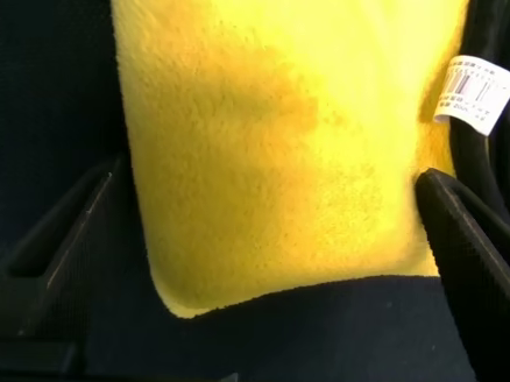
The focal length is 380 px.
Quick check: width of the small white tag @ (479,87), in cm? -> ~2.0 cm
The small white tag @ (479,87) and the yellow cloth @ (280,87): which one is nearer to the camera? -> The yellow cloth
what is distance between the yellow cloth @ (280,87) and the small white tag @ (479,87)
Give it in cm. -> ~7.1 cm
